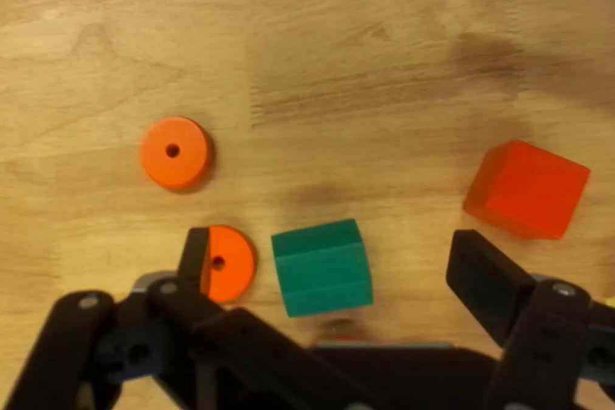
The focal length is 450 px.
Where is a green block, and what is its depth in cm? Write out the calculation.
Pixel: (323, 269)
Edges: (278, 278), (368, 260)
Size in the image = √((368 - 278)² + (278 - 260)²) = 92 px
Actual size ≈ 3.8 cm
Depth = focal length · actual size / size in the image = 450 · 3.8 / 92 = 18.6 cm
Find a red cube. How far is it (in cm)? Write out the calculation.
Pixel: (530, 190)
Edges: (508, 232), (542, 149)
Size in the image = √((542 - 508)² + (232 - 149)²) = 90 px
Actual size ≈ 4.0 cm
Depth = focal length · actual size / size in the image = 450 · 4.0 / 90 = 20.0 cm
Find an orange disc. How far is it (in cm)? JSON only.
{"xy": [235, 262], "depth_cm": 21.5}
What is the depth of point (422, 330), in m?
0.214
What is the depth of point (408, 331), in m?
0.214
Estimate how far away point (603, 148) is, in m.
0.211
